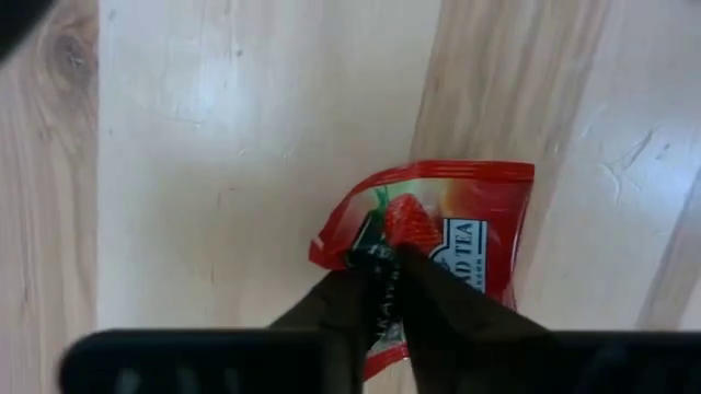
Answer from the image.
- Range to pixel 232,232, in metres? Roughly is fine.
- about 0.10 m
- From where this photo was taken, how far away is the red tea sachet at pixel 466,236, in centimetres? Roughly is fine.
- about 9 cm
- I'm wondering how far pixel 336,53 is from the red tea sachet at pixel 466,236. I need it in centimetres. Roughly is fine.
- about 6 cm
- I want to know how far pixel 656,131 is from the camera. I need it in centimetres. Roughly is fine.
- about 10 cm
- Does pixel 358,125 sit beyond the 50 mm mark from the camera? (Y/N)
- Y
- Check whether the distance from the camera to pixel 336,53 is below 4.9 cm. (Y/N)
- N
